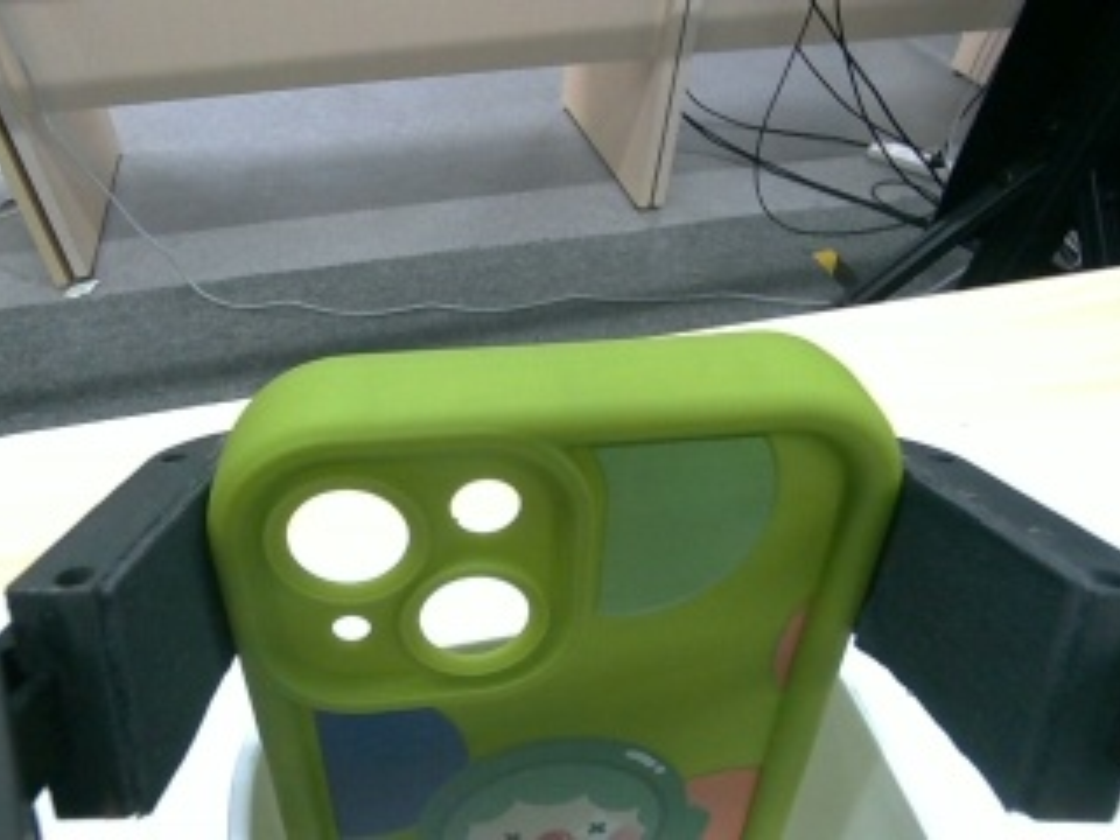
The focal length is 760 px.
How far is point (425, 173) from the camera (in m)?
1.81
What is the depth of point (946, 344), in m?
0.36
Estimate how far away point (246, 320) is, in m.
1.42
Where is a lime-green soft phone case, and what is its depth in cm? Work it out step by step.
Position in the image: (614, 498)
Endpoints: (222, 586), (862, 586)
Size in the image = 862 - 222 = 640 px
Real size: about 7.3 cm
Distance = focal length * real size / size in the image = 760 * 7.3 / 640 = 8.7 cm
